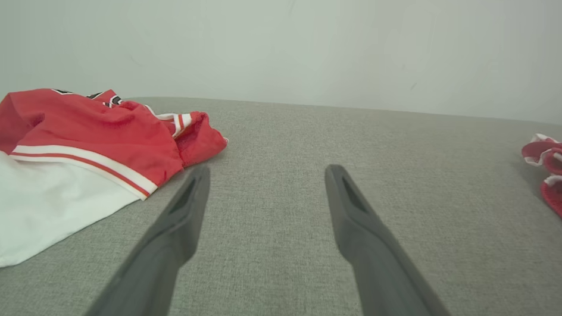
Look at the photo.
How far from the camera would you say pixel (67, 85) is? 580 mm
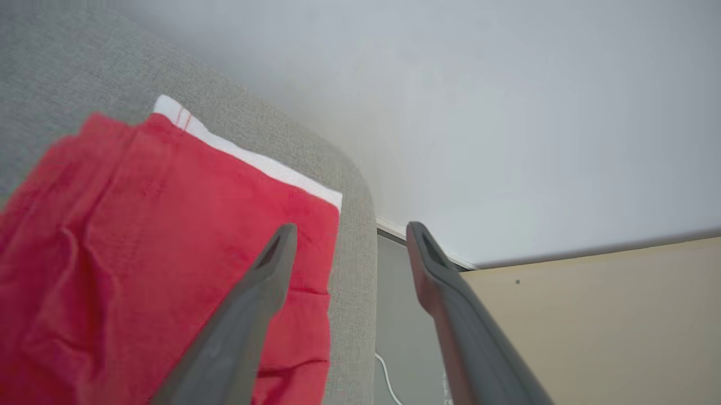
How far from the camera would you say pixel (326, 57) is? 325 mm
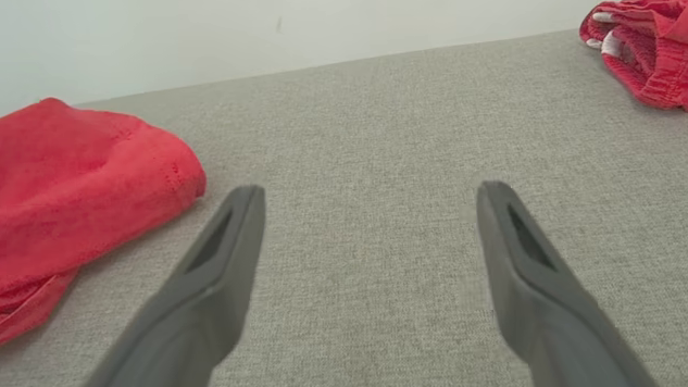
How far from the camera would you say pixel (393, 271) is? 231 mm
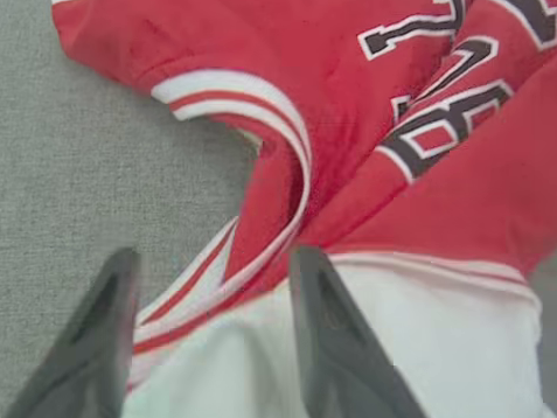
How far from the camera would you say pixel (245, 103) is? 190 mm
